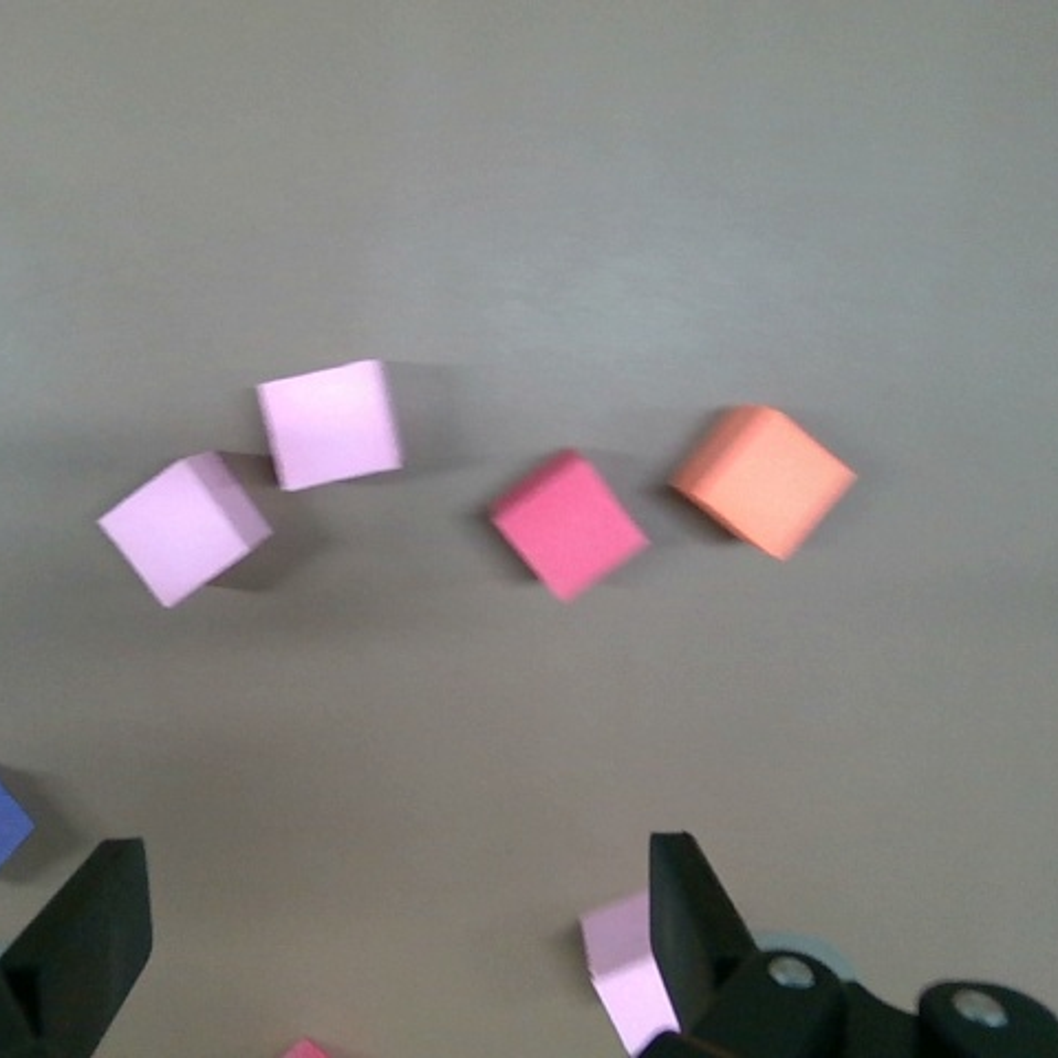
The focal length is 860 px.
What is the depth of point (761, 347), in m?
0.507
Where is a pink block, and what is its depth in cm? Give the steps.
Position in the image: (190, 523)
Edge pixels: (133, 566), (238, 487)
Apparent size = √((238 − 133)² + (566 − 487)²) = 131 px
Real size ≈ 7.4 cm
Depth = focal length × real size ÷ apparent size = 860 × 7.4 ÷ 131 = 48.6 cm
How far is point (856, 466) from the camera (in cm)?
52.0
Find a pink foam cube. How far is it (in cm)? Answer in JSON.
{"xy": [624, 975], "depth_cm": 52.5}
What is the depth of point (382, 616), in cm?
53.9
